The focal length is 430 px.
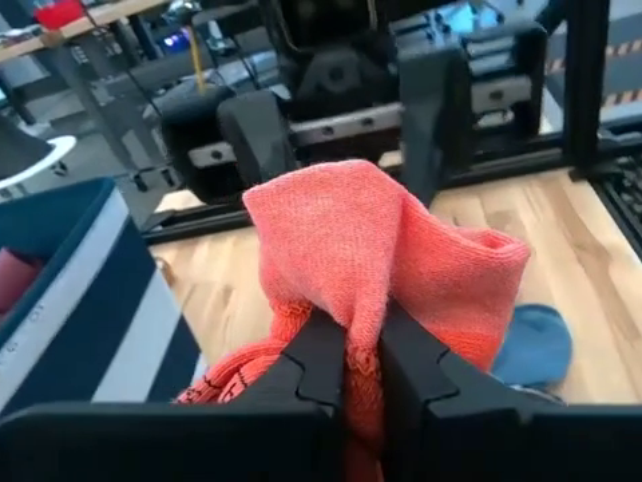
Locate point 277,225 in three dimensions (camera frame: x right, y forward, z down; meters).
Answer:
(-0.010, 0.097, -0.003)

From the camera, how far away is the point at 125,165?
2658 mm

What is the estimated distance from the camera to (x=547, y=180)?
0.619 meters

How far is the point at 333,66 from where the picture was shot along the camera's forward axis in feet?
0.691

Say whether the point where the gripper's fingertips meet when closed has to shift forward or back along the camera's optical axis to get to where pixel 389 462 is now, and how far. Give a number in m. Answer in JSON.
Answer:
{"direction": "back", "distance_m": 0.030}

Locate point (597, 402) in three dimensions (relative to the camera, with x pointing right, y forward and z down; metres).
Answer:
(0.241, 0.376, 0.141)

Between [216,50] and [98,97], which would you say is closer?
[216,50]

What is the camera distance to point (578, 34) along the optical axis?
52.7 centimetres

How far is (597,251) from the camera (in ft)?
1.638

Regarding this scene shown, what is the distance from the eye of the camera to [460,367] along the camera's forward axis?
0.069m

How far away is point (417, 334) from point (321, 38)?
17.0cm

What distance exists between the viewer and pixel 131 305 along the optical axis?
0.396m

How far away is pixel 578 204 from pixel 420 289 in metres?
0.563

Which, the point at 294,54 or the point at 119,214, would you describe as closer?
the point at 294,54

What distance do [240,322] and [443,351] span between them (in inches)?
21.09

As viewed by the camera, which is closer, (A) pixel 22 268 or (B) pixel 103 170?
(A) pixel 22 268

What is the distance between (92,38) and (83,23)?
0.156 m

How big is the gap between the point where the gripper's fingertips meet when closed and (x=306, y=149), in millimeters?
139

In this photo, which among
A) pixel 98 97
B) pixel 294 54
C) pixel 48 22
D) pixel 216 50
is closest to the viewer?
pixel 294 54

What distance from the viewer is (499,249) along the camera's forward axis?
10.1 cm

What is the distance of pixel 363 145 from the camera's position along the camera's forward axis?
22.9 centimetres

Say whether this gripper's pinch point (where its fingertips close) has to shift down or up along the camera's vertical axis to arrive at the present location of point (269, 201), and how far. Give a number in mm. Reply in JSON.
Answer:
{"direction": "up", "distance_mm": 29}

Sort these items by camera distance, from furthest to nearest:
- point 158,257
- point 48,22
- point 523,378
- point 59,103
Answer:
point 59,103, point 48,22, point 158,257, point 523,378

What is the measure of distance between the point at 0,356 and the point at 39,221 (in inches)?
8.85

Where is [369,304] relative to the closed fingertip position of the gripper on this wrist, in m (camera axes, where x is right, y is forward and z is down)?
(0.001, -0.023, -0.008)

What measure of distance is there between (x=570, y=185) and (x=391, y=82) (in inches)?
19.44

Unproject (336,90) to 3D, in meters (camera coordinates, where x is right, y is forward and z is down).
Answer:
(0.007, 0.214, -0.074)
